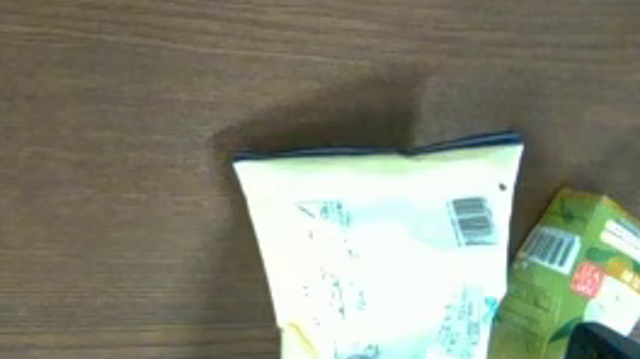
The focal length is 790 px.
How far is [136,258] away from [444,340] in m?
0.15

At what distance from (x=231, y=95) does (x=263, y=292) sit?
0.10m

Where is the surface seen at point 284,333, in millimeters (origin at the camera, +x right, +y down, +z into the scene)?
(-19, 74, 395)

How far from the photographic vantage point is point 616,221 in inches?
16.32

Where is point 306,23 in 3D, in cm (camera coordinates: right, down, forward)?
(-0.8, -8.3, 41.6)

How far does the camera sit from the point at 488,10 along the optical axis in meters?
0.45

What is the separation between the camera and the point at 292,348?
1.292 feet

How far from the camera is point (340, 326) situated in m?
0.38

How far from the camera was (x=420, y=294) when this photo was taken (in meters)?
0.37

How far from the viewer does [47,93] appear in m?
0.38

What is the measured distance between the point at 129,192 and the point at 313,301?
10.4 cm

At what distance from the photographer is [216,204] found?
40.4 cm

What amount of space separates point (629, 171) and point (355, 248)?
0.606ft

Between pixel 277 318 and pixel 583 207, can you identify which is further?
pixel 583 207

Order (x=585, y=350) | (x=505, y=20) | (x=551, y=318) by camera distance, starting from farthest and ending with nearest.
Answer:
1. (x=505, y=20)
2. (x=551, y=318)
3. (x=585, y=350)

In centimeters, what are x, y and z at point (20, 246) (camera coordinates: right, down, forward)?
(-14.8, 3.4, 37.6)

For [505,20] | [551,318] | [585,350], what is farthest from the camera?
[505,20]

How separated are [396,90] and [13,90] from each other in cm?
20.0

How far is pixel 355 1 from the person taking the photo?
424 mm

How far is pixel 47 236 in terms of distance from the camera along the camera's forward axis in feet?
1.25

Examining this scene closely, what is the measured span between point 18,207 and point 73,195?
28mm

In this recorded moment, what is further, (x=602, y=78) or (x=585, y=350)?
(x=602, y=78)
